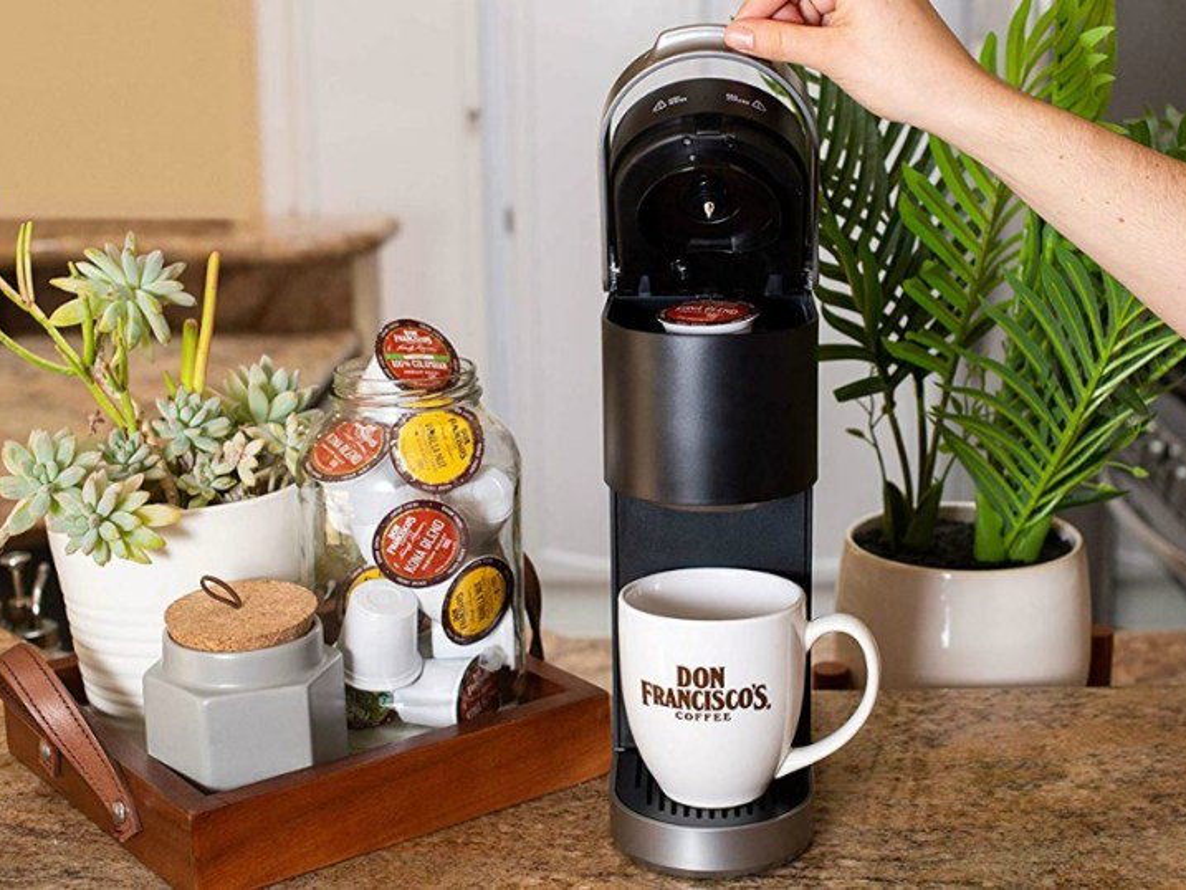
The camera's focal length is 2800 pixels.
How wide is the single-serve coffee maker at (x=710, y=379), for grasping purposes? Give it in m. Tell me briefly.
0.11 meters, roughly.
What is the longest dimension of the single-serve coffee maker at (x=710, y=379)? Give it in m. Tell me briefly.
Somewhere around 0.45 meters.
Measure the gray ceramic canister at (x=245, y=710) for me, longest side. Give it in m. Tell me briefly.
That's around 0.10 meters.
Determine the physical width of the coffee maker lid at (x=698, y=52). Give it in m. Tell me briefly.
Around 0.11 meters across.
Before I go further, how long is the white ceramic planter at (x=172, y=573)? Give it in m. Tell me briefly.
That's around 0.15 meters.
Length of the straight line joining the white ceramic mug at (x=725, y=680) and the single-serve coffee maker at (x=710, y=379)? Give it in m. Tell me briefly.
Just about 0.16 meters.
